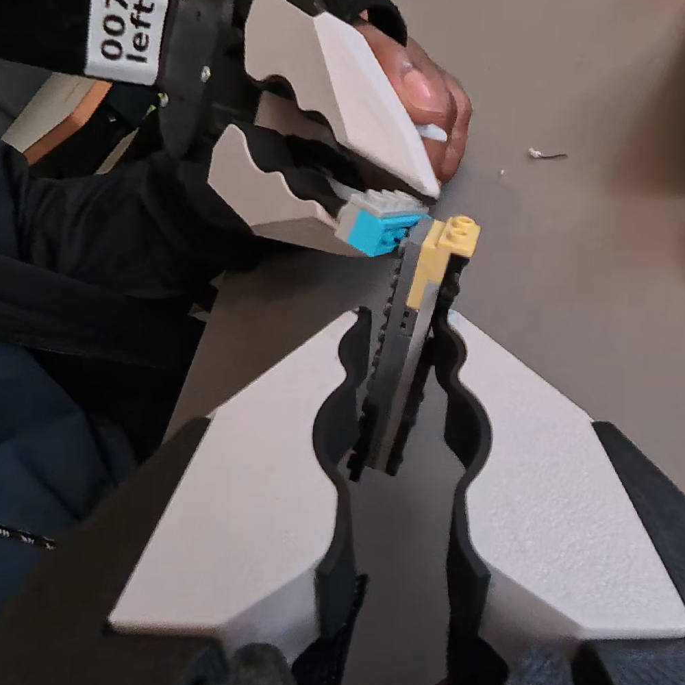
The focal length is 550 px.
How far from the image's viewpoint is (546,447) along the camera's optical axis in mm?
86

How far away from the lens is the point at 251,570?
70 mm

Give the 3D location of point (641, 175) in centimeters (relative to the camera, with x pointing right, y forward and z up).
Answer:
(11.5, 20.0, 6.2)

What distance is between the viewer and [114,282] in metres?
0.364

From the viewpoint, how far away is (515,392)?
100 mm

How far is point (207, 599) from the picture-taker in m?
0.067

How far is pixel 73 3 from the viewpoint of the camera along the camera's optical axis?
20.9 centimetres

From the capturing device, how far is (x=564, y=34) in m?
0.281

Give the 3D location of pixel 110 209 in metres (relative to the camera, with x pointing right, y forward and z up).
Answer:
(-0.134, 0.354, 0.078)

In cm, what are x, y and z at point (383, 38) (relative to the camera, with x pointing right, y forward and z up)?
(1.5, 17.5, 9.3)

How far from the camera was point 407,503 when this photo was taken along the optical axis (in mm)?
186

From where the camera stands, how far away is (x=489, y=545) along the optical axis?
71 mm
